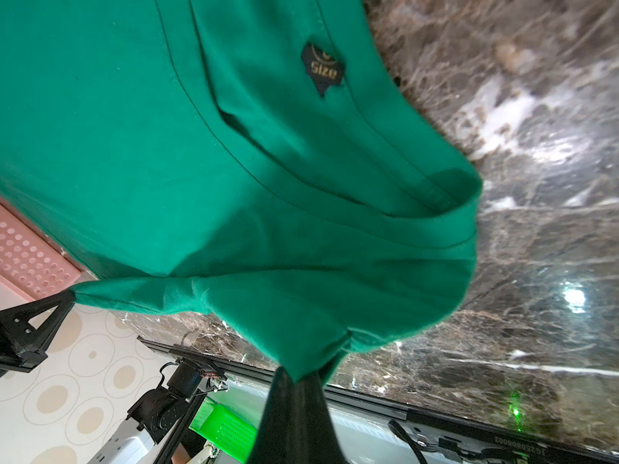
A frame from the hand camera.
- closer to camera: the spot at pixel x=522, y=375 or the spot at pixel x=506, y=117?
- It's the spot at pixel x=506, y=117.
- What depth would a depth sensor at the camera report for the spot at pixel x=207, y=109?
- It's about 139 mm away.
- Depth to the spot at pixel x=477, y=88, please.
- About 96 mm.
